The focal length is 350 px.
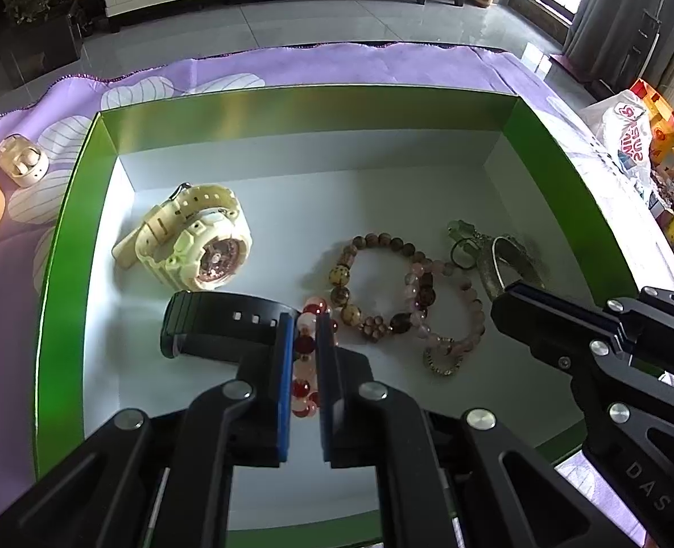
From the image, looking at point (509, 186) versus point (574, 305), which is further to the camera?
point (509, 186)

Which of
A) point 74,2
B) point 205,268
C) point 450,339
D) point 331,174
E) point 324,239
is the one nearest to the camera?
point 205,268

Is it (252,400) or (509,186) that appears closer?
(252,400)

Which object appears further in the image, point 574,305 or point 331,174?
point 331,174

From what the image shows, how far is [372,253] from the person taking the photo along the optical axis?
0.688 feet

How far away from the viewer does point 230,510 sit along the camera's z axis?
13.7cm

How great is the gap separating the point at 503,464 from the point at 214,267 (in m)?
0.154

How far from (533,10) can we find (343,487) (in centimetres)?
293.2

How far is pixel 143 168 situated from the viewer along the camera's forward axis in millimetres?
189

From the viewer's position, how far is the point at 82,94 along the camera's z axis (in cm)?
24.6

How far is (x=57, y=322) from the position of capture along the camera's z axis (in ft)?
0.344

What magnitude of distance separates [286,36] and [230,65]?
1.119 metres

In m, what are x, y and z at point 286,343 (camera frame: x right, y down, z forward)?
(-0.015, 0.021, 0.104)

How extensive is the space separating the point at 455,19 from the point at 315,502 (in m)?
2.142

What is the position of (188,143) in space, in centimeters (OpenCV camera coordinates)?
(-8.7, -7.6, 18.3)

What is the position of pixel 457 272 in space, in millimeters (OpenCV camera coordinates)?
(75, 1, 209)

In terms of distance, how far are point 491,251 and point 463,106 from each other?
97 millimetres

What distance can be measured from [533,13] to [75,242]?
2.935 meters

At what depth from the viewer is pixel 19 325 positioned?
151 mm

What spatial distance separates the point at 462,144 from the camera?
23.2 centimetres

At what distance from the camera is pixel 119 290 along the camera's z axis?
17.1 centimetres

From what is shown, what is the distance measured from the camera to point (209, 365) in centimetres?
16.8

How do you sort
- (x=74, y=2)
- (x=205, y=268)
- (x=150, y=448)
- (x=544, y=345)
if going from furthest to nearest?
(x=74, y=2) > (x=205, y=268) > (x=544, y=345) > (x=150, y=448)
